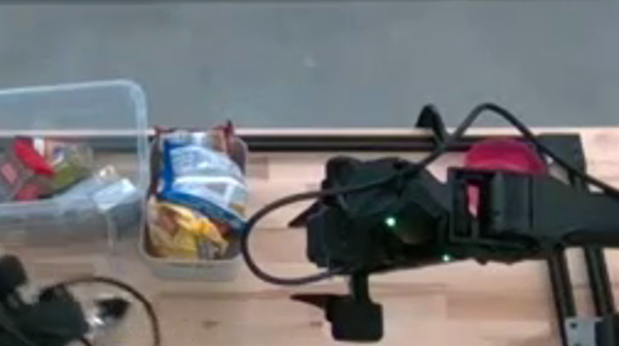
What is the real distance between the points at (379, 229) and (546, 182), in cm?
15.6
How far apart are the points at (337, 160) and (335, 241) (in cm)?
10.7
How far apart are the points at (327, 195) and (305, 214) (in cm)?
4.2
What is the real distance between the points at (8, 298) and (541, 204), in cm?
53.6
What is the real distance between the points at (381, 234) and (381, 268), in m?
0.037
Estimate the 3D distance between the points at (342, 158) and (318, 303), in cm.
15.0
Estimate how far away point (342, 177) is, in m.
0.789
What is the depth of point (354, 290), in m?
0.787
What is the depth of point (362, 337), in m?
0.768
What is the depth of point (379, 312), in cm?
78.8
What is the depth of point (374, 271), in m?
0.772
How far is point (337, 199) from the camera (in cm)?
80.2
